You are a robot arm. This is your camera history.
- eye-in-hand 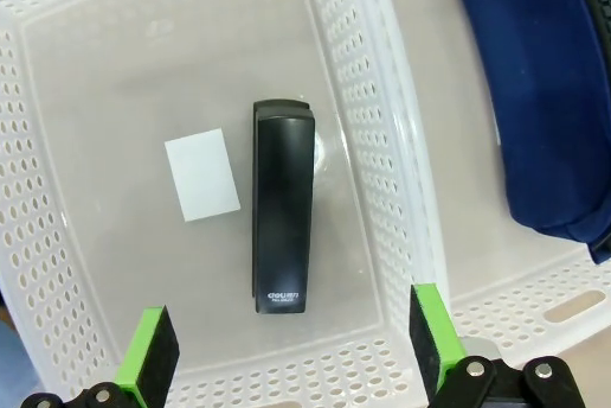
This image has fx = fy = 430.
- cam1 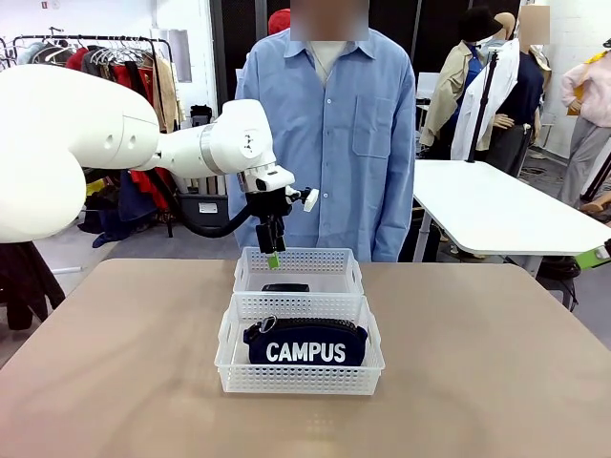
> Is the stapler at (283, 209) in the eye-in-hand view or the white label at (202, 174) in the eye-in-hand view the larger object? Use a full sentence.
Between the stapler at (283, 209) in the eye-in-hand view and the white label at (202, 174) in the eye-in-hand view, the bigger item is the stapler.
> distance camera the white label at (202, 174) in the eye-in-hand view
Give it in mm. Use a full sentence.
The white label at (202, 174) in the eye-in-hand view appears at a camera distance of 256 millimetres.
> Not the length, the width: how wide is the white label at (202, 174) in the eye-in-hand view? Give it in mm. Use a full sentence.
The real-world width of the white label at (202, 174) in the eye-in-hand view is close to 34 millimetres.
